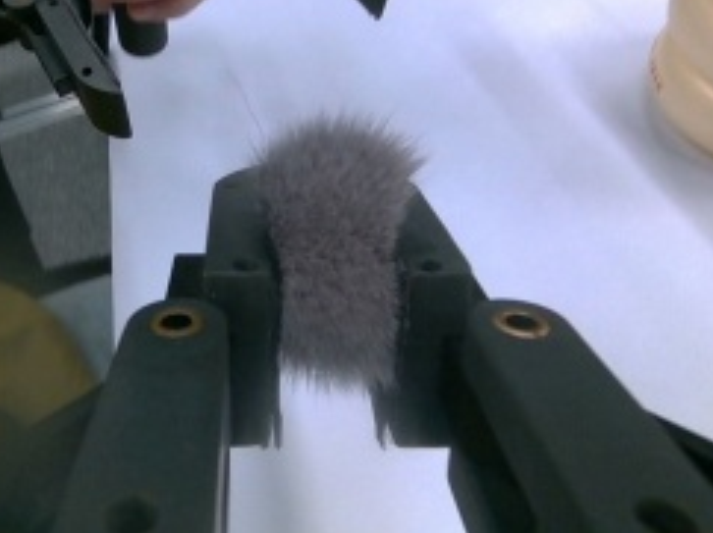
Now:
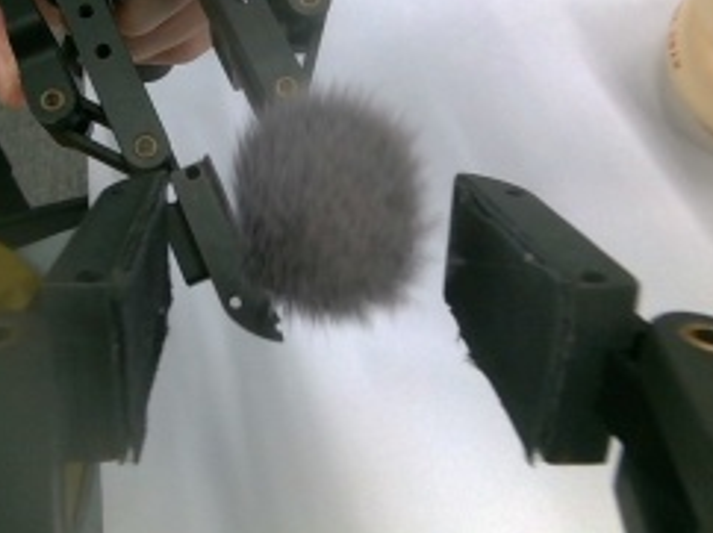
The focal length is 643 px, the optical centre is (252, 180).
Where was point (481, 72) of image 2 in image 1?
[479, 105]
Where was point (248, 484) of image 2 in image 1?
[267, 490]
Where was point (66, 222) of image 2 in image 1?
[85, 274]
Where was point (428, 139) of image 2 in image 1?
[432, 165]
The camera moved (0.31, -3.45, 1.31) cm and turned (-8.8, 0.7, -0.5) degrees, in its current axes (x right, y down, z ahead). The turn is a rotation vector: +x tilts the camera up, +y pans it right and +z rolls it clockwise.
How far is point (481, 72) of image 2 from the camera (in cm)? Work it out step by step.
Same point in image 1: (479, 105)
Lens distortion: small
With the camera's turn undone = (479, 105) rotated by (8.8, -0.7, 0.5) degrees = (478, 5)
Parallax in y = 5 - 72 = -67 px
Pixels from centre = 5 - 180 = -175 px
Depth = (focal length * move down - pixels from centre * move ahead) / parallax = (643 * (-3.45) - (-175) * 1.31) / (-67) = (-2218.35 - (-229.25)) / (-67) = -1989.1 / (-67) = 29.7 cm
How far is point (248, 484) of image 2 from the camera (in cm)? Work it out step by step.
Same point in image 1: (267, 490)
Lens distortion: small
With the camera's turn undone = (267, 490) rotated by (8.8, -0.7, 0.5) degrees = (256, 376)
Parallax in y = 376 - 484 = -108 px
Pixels from centre = 376 - 180 = 196 px
Depth = (focal length * move down - pixels from centre * move ahead) / parallax = (643 * (-3.45) - 196 * 1.31) / (-108) = (-2218.35 - 256.76) / (-108) = -2475.11 / (-108) = 22.9 cm
